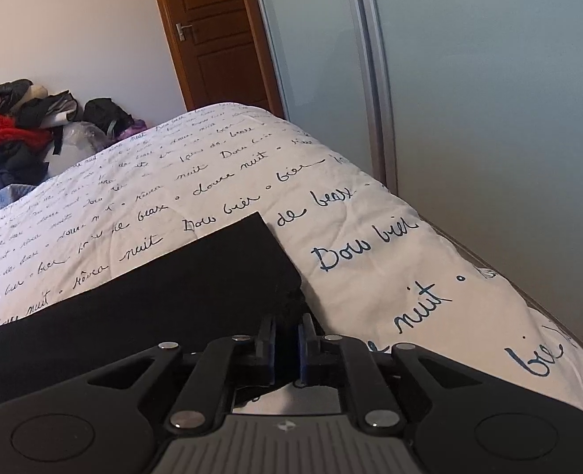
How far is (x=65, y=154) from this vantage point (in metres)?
1.715

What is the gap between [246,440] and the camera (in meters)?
0.050

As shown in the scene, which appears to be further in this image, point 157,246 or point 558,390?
point 157,246

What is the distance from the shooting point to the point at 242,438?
0.050 meters

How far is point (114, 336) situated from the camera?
0.616 ft

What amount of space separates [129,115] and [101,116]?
22.2 centimetres

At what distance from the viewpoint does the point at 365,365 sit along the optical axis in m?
0.078

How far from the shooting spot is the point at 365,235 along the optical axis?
231 millimetres

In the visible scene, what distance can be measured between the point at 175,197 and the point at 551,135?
0.566 meters

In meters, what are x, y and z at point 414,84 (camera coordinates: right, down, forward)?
(0.275, -0.343, 0.647)

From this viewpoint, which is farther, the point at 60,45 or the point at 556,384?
the point at 60,45

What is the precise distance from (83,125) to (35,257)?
6.297 ft

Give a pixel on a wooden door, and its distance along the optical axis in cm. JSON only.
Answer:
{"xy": [219, 27], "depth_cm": 211.5}

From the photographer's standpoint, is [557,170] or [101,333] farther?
[557,170]

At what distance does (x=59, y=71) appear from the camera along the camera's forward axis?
5.900 ft

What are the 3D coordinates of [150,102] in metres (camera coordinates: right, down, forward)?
(-1.082, -1.045, 2.239)

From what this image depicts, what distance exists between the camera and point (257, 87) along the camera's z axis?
8.028 ft

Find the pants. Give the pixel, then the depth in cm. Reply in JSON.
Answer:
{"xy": [135, 302], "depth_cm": 20.8}

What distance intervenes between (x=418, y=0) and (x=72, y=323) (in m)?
0.758
